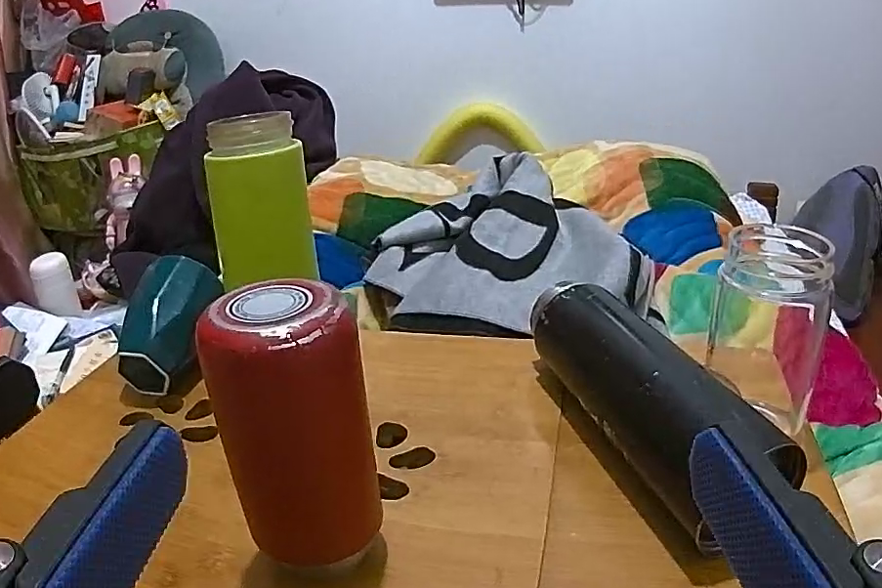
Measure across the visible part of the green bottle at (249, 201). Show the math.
Actual span ≈ 5.9 cm
Endpoints: (210, 206), (306, 194)
Span in pixels = √((306 - 210)² + (206 - 194)²) = 97 px
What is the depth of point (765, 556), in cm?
7.5
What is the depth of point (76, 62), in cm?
179.8
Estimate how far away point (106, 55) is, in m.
1.848
